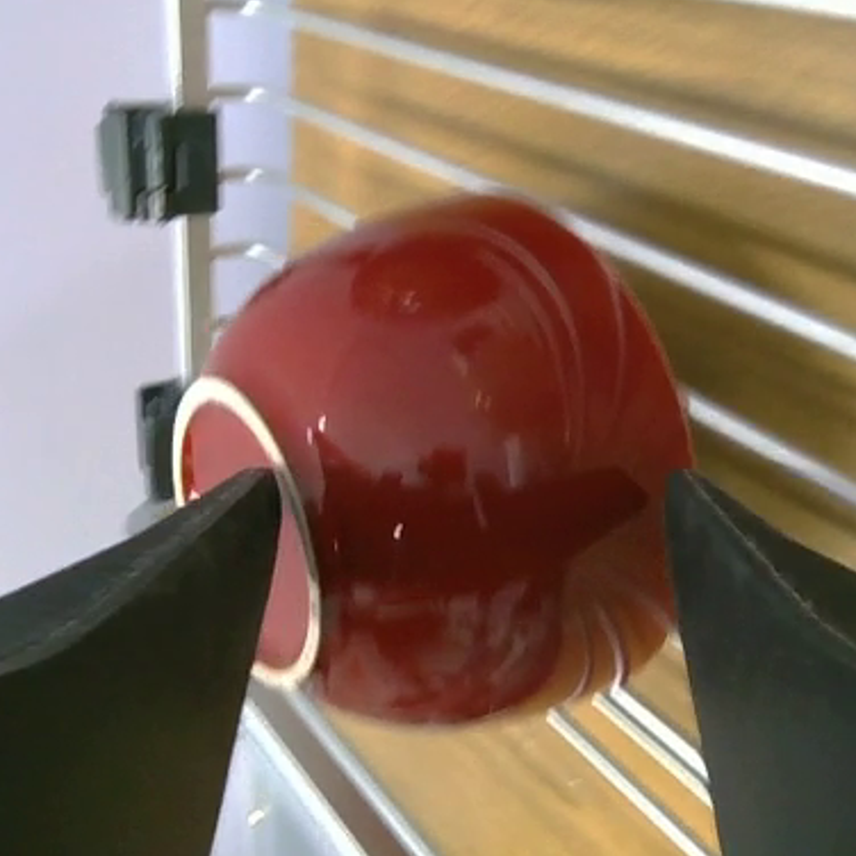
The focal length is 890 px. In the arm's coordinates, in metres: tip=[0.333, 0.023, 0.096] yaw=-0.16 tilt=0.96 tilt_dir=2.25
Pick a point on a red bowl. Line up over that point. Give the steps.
Red bowl: at (451, 390)
Going straight down, the gripper lands at: (468, 491)
Error right in the picture ≈ 0.003 m
Error up in the picture ≈ 0.020 m
Picture right, in the arm's axes = (cos(yaw), sin(yaw)) = (cos(-0.16), sin(-0.16)) = (0.987, -0.159)
Picture up, in the arm's axes = (-sin(yaw), cos(yaw)) = (0.159, 0.987)
Move = error right × picture right + error up × picture up = 0.003 × (0.987, -0.159) + 0.020 × (0.159, 0.987) = (0.006, 0.019) m
Target = tip + move = (0.333, 0.023) + (0.006, 0.019) = (0.339, 0.042) m
Length of the move = √(0.006² + 0.019²) = 0.01992 m
Lined up already (within 0.02 m)? 0.01992 < 0.02, so yes
